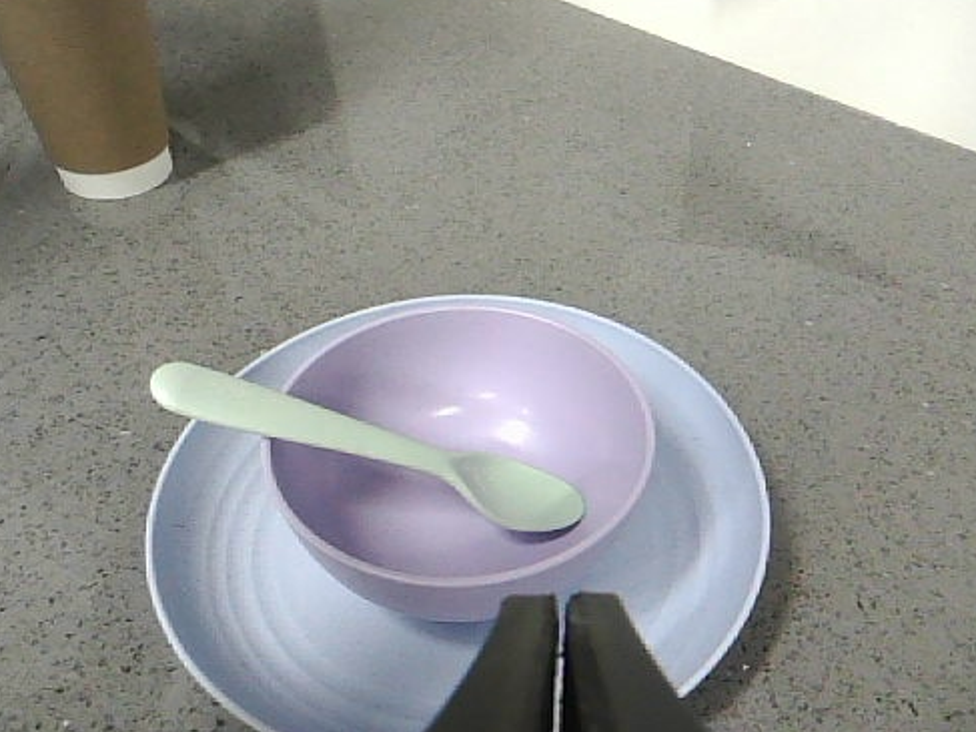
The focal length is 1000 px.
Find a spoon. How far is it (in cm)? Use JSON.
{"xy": [514, 492], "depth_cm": 37.9}
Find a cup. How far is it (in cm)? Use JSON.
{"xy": [73, 39], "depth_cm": 48.3}
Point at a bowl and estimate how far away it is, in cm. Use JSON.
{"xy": [451, 376], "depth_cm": 40.9}
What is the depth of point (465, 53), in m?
0.696
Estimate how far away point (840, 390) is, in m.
0.462
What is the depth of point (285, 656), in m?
0.344
